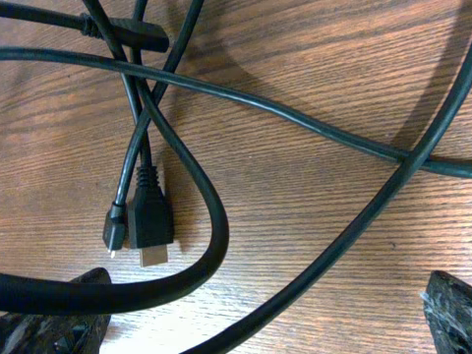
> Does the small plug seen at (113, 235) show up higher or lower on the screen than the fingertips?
higher
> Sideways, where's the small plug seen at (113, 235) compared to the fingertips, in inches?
left by 3.5 in
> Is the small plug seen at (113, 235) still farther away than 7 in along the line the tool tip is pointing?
no
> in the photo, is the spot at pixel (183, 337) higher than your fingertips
no
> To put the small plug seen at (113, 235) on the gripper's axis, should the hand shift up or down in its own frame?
down
